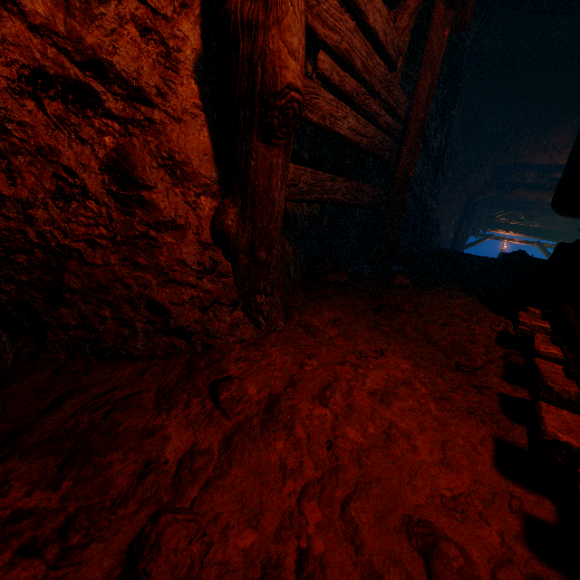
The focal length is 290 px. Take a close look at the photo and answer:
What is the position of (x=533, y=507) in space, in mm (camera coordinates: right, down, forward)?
(768, 685, 915)

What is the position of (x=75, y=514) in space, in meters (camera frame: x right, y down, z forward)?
(-0.57, 0.60, 0.77)

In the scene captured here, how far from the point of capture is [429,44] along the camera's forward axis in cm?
306

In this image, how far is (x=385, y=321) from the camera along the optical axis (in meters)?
2.30

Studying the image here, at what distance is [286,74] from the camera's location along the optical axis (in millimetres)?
1175

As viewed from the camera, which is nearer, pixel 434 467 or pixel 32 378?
pixel 434 467

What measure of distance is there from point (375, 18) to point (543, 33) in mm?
6462

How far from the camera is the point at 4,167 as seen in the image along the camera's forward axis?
3.69 feet

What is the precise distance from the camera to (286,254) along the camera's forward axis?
8.61 feet

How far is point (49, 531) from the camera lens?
72 centimetres

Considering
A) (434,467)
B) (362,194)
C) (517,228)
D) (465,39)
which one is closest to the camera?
(434,467)

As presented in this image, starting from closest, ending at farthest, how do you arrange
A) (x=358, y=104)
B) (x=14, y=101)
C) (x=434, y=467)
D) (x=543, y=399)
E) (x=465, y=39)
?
1. (x=434, y=467)
2. (x=14, y=101)
3. (x=543, y=399)
4. (x=358, y=104)
5. (x=465, y=39)

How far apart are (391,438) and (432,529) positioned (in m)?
0.30

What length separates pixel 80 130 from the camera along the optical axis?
3.91 ft

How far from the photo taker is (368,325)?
2080mm

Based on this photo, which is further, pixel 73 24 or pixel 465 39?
pixel 465 39

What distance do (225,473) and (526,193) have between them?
12320 mm

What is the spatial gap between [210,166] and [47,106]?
2.09 ft

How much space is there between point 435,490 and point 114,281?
149 cm

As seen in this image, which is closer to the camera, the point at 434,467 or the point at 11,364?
the point at 434,467

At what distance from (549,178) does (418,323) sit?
34.7ft

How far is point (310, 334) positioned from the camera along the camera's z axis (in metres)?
1.73

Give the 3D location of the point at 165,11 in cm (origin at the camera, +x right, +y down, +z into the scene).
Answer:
(-51, -114, 119)
